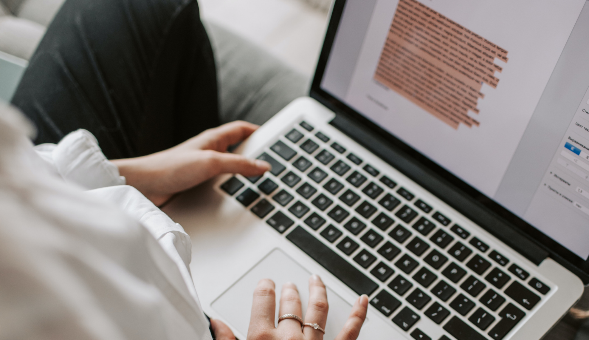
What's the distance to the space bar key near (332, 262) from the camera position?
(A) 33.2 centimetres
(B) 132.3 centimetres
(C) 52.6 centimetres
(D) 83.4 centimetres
C

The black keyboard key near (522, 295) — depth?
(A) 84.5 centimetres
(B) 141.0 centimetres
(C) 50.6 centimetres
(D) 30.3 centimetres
C

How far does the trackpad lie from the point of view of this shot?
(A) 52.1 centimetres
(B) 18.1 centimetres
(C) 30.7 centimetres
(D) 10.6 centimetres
A

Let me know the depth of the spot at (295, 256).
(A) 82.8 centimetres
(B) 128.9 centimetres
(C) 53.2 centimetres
C

